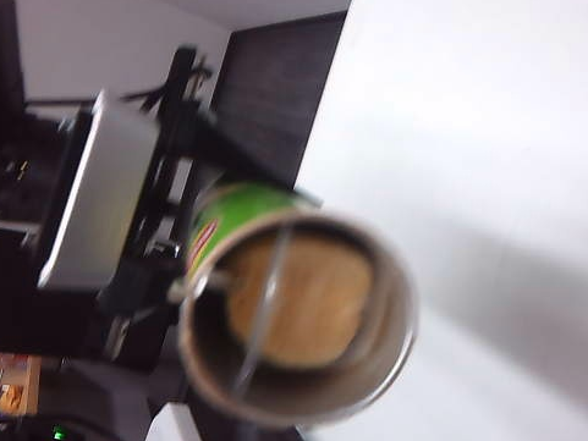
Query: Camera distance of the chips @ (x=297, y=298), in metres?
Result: 0.176 metres
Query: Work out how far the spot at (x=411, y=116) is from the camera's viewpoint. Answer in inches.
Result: 18.4 inches
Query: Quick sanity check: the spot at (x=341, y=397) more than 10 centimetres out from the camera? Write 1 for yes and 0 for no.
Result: 1
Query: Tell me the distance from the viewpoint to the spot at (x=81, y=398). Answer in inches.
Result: 96.0 inches
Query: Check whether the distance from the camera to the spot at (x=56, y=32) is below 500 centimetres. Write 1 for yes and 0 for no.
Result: 1
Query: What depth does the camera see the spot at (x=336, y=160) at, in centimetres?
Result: 56.9 centimetres
